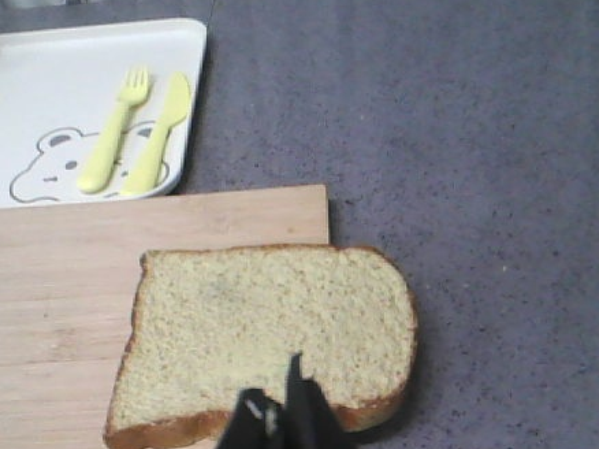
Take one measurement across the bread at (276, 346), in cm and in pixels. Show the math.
True span ≈ 13.8 cm
Edge pixels: (124, 353), (415, 340)
Apparent span = sqrt((415 - 124)^2 + (353 - 340)^2) = 291 px
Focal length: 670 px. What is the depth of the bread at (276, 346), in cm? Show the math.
Depth = focal length * true span / apparent span = 670 * 13.8 / 291 = 31.8 cm
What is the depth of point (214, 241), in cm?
40.0
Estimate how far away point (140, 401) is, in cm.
30.5
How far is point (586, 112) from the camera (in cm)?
47.5
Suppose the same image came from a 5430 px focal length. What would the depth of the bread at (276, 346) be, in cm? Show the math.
Depth = focal length * true span / apparent span = 5430 * 13.8 / 291 = 257.5 cm
